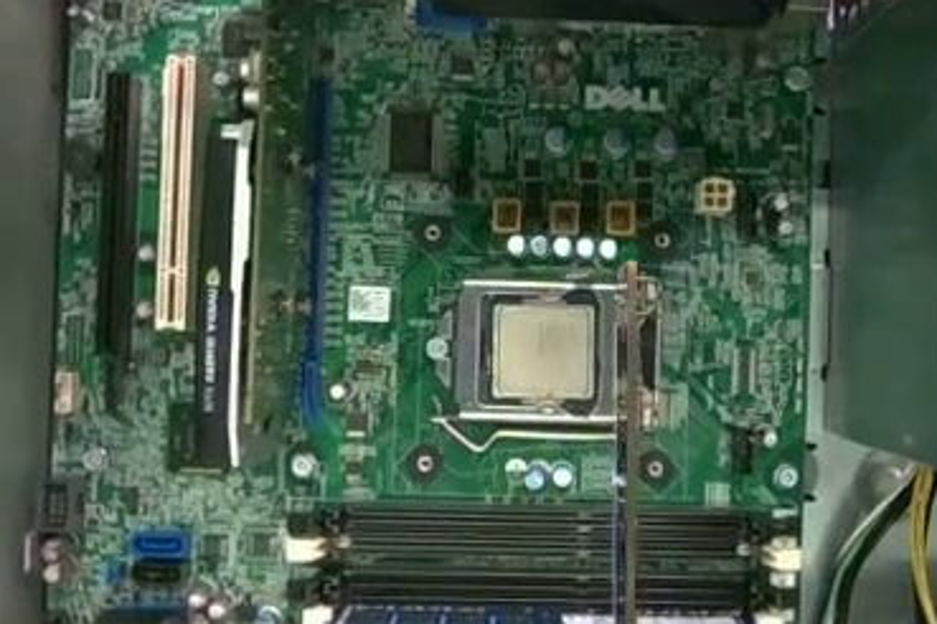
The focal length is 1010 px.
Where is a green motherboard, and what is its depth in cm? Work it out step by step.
Pixel: (359, 214)
Opposite edges: (60, 306), (805, 352)
Size in pixels = √((805 − 60)² + (352 − 306)²) = 746 px
Actual size ≈ 24.2 cm
Distance = focal length × actual size / size in pixels = 1010 × 24.2 / 746 = 32.8 cm
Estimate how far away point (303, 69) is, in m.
0.292
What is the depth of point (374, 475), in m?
0.326
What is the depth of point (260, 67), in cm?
25.3
